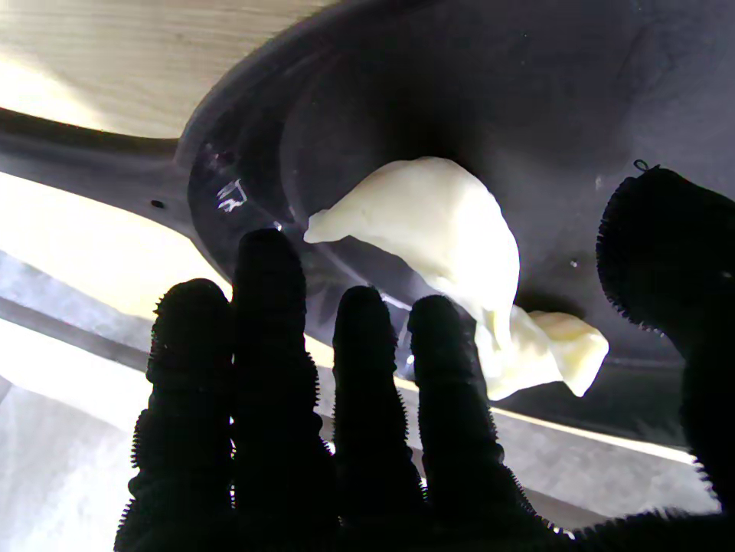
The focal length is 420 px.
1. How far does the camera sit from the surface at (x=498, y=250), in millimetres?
About 104 millimetres from the camera.
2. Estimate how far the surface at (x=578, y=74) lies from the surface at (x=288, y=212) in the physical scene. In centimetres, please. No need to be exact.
About 10 centimetres.
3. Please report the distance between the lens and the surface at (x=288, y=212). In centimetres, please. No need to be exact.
Around 14 centimetres.
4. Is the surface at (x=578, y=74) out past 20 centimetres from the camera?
no
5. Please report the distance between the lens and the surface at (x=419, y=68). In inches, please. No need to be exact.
Maybe 3 inches.
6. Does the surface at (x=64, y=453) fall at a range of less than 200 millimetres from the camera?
no
